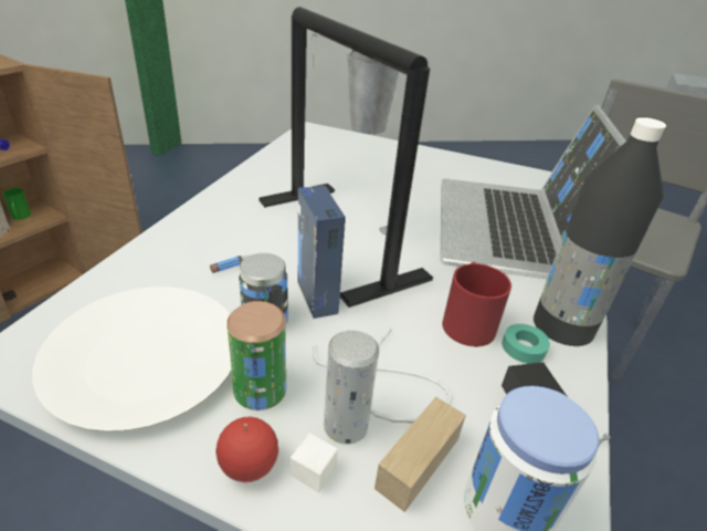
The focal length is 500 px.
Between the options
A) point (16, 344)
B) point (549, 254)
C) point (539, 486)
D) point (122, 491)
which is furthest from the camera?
point (122, 491)

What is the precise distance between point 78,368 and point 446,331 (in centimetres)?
49.6

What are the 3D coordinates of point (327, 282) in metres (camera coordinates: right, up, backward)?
(-0.037, -0.024, -0.709)

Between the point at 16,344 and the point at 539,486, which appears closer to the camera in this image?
the point at 539,486

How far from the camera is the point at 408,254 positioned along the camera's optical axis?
0.896 meters

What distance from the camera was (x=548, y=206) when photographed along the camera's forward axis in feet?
3.430

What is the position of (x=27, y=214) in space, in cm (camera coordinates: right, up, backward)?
(-121.2, 19.1, -180.7)

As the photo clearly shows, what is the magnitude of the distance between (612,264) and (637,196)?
0.312 ft

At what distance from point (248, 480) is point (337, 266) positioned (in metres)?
0.302

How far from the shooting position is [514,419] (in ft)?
1.451

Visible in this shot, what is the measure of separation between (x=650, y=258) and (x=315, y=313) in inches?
50.15

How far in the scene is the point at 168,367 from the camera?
638mm

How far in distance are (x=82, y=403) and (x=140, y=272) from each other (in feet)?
0.885

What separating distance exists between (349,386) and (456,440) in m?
0.164

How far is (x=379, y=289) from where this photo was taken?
0.791m

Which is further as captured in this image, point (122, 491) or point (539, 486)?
point (122, 491)

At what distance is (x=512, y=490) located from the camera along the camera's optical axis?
0.444 metres

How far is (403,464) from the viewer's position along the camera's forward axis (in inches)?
20.09

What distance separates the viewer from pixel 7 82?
64.12 inches

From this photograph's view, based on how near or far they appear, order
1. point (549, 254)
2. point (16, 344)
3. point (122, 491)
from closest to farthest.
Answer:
point (16, 344), point (549, 254), point (122, 491)

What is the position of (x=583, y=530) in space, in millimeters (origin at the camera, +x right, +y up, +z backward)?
(230, -266, -520)

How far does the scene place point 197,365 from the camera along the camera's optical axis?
0.645 metres
